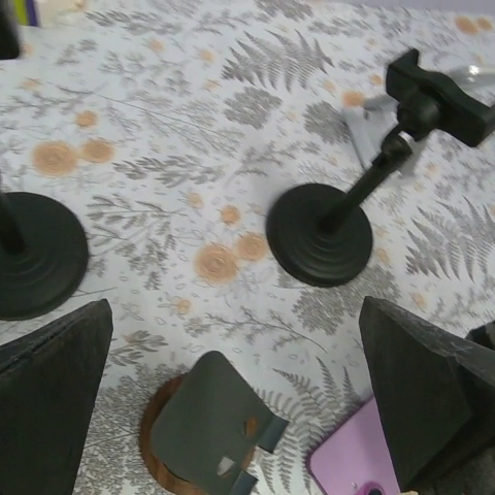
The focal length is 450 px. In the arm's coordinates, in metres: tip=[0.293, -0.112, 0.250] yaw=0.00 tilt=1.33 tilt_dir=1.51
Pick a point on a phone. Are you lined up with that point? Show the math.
Phone: at (351, 461)
Where the gripper would land if lowered vertically: (186, 372)
Gap right in the image ≈ 0.157 m
Gap up in the image ≈ -0.044 m
Image right, in the arm's axes = (cos(yaw), sin(yaw)) = (cos(0.00), sin(0.00)) = (1.000, 0.000)
Image up, in the arm's axes = (-sin(yaw), cos(yaw)) = (0.000, 1.000)
Move = gap right × image right + gap up × image up = 0.157 × (1.000, 0.000) + (-0.044) × (0.000, 1.000) = (0.157, -0.044) m
Target = tip + move = (0.293, -0.112) + (0.157, -0.044) = (0.450, -0.156) m
Length of the move = √(0.157² + (-0.044)²) = 0.163 m
Lined up (within 0.02 m)? 0.163 ≥ 0.02, so no
